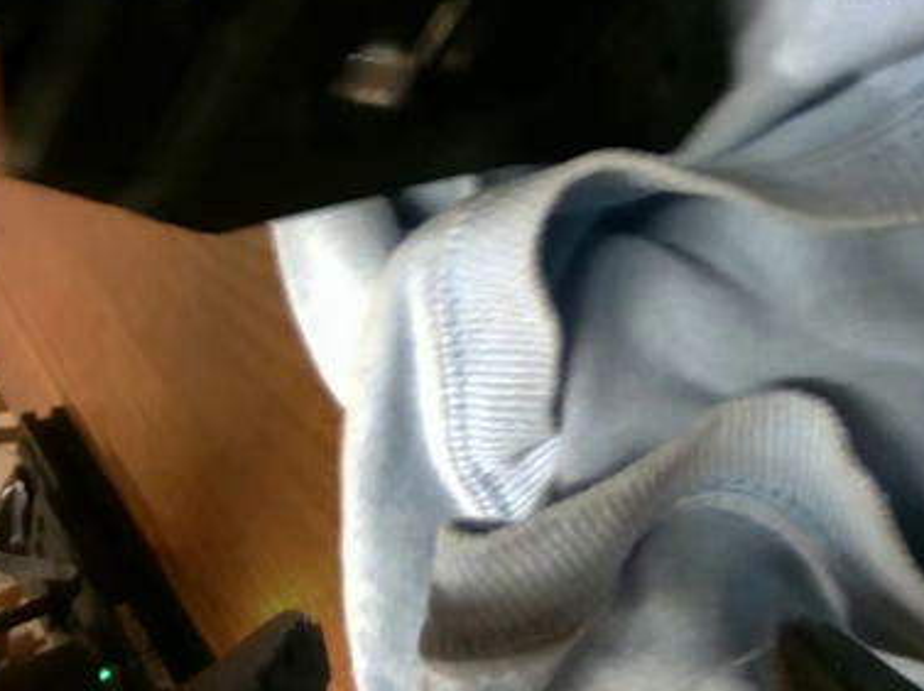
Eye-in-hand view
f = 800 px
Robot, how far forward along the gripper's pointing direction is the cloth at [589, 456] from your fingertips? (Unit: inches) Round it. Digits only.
1

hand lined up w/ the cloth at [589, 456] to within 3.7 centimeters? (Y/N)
Y

